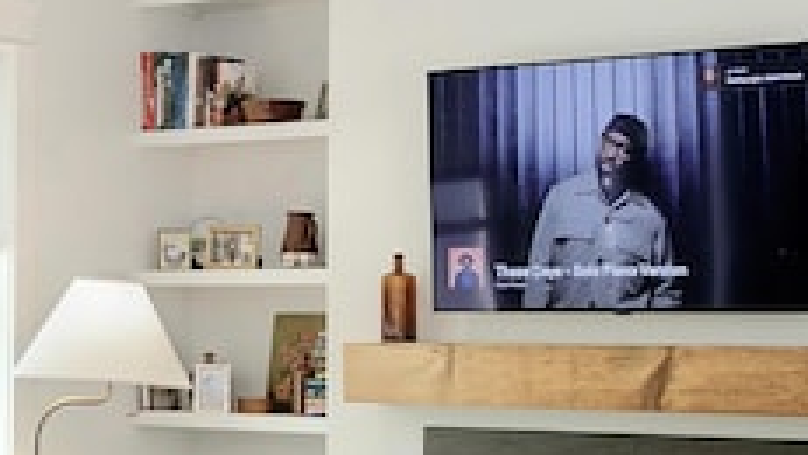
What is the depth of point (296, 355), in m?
6.34
